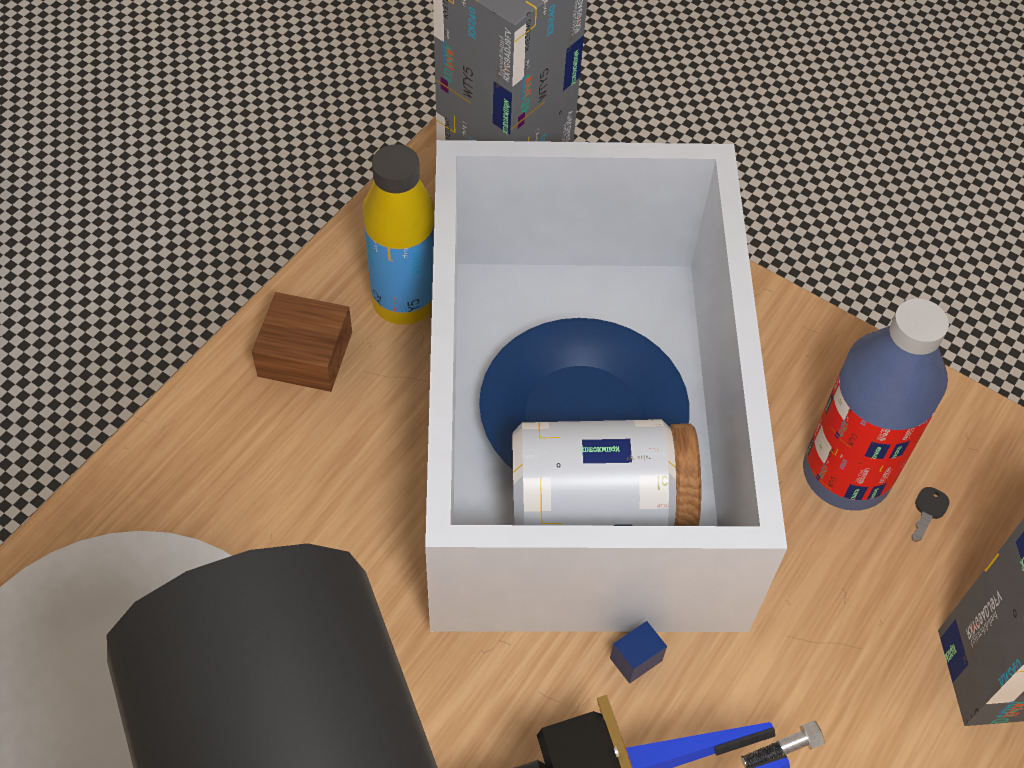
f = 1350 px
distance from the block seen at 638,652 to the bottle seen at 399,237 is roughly 30.6 cm
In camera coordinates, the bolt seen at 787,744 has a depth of 67.7 cm.
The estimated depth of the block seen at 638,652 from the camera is 81.2 cm.
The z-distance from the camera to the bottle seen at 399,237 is 88.3 cm.
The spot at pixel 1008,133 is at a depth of 229.2 cm.
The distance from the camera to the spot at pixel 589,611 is 81.8 cm.
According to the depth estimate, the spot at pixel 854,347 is 81.3 cm from the camera.
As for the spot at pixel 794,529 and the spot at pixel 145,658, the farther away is the spot at pixel 794,529.
